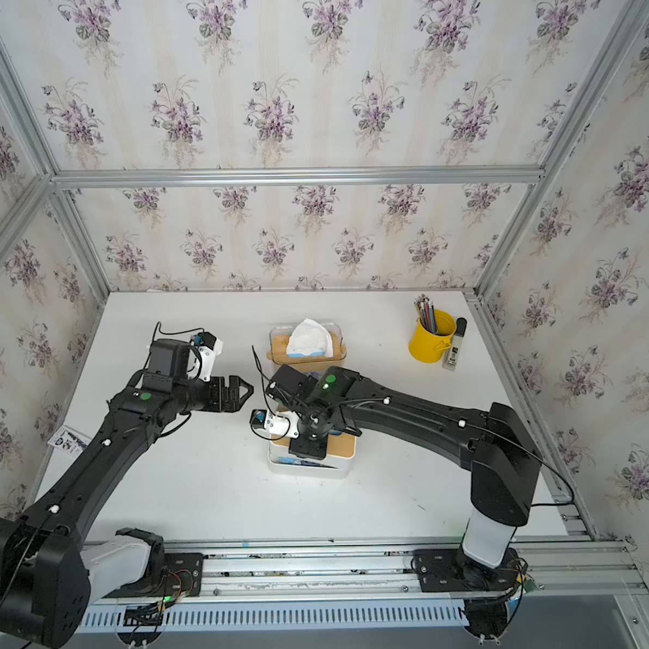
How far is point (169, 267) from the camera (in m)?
1.21
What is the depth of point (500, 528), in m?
0.54
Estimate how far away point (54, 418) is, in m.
1.00
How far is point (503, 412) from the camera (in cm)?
48.3
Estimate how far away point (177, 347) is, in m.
0.64
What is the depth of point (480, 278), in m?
1.25
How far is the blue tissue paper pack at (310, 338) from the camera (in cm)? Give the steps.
Real size ≈ 10.4 cm
Endpoints: (288, 338), (331, 338)
Apparent size = 331 − 288 = 43 px
Focal length ≈ 400 px
Distance from the camera = focal length × real size / apparent size = 400 × 10.4 / 43 = 96.7 cm
